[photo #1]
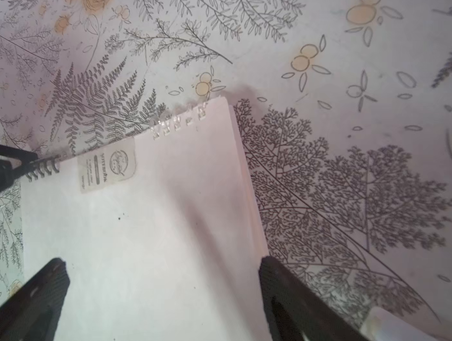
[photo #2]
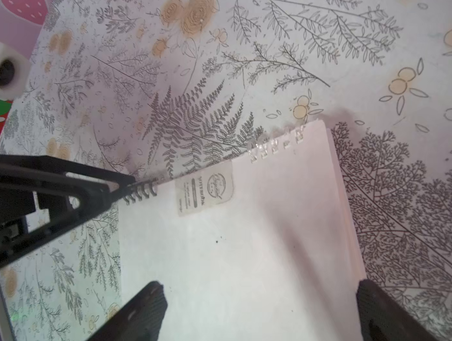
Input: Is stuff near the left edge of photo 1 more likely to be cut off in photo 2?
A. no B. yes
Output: A.
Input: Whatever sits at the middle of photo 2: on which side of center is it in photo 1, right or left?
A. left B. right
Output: A.
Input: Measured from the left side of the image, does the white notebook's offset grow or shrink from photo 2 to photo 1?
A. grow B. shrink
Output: B.
